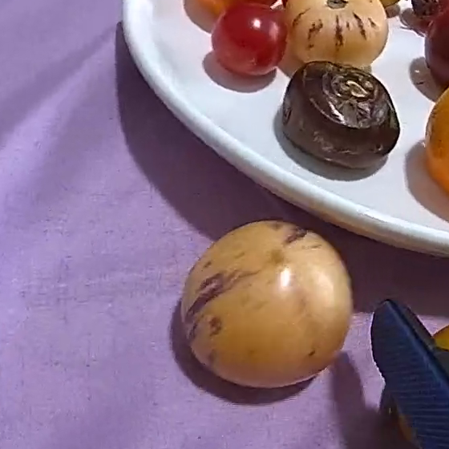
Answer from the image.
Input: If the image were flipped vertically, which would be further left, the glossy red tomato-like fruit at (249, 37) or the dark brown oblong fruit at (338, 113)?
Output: the glossy red tomato-like fruit
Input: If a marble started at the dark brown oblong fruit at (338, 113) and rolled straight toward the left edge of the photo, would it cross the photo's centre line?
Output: yes
